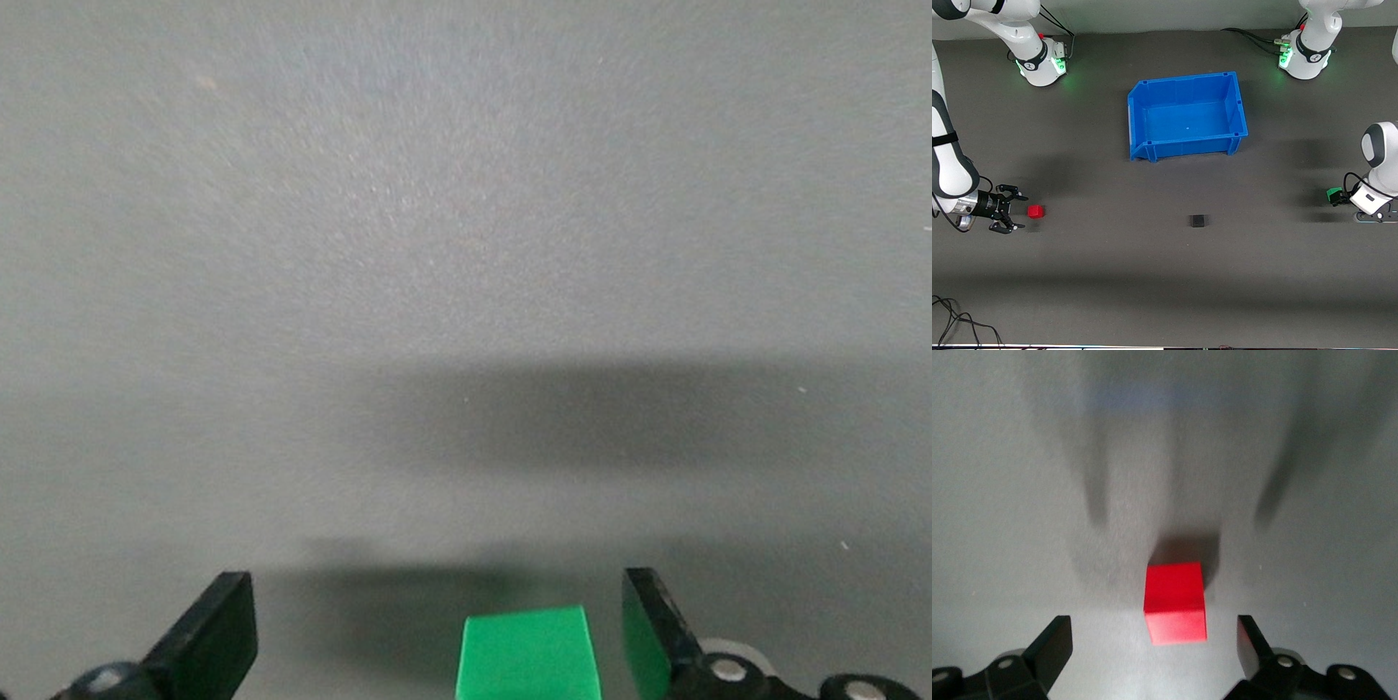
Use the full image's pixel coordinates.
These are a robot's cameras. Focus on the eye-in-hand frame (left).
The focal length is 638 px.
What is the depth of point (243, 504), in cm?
17.9
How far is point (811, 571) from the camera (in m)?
0.174
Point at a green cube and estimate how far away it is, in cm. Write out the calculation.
Position in the image: (527, 681)
Edge pixels: (454, 695), (600, 679)
Span in pixels = √((600 - 454)² + (695 - 679)²) = 147 px
Physical span ≈ 3.5 cm
Depth = focal length × physical span / span in pixels = 638 × 3.5 / 147 = 15.2 cm
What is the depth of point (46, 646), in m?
0.187
